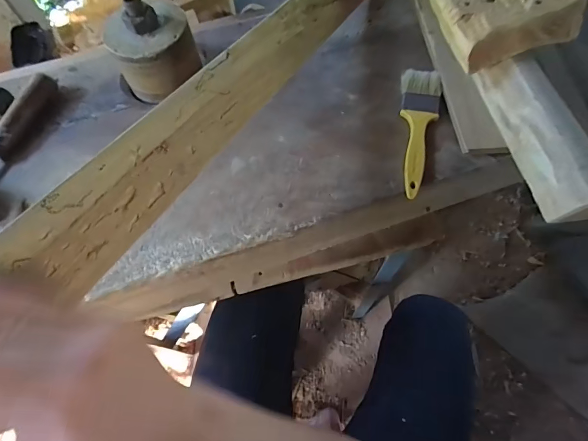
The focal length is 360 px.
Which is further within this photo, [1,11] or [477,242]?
[477,242]

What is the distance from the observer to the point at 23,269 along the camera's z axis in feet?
0.731

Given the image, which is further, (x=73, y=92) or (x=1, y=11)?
(x=1, y=11)

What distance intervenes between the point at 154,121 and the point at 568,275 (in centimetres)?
120.7

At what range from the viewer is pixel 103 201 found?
0.848 feet

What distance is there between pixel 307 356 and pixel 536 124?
0.849 meters

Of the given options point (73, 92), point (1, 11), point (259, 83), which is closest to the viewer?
point (259, 83)

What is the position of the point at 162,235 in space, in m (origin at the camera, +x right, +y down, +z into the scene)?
(-0.145, 0.017, 0.401)

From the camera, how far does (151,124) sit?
29.1 cm

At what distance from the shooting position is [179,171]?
0.981 ft

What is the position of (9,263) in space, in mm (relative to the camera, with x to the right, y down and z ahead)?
(-171, 26, 219)

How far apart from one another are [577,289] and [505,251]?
0.206 m

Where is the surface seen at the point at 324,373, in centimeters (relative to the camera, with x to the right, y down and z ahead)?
(8.5, 42.8, 101.5)

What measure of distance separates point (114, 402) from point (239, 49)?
12.41 inches

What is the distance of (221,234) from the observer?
398 mm

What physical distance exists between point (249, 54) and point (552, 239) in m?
1.125

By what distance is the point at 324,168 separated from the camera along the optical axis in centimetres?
42.5

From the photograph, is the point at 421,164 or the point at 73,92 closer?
the point at 421,164

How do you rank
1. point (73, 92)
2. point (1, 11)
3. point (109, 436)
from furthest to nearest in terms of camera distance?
point (1, 11)
point (73, 92)
point (109, 436)

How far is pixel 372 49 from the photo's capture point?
1.633ft

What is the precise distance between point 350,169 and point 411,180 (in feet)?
0.229

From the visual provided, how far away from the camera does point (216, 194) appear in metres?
0.417

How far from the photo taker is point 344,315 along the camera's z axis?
105.1 centimetres
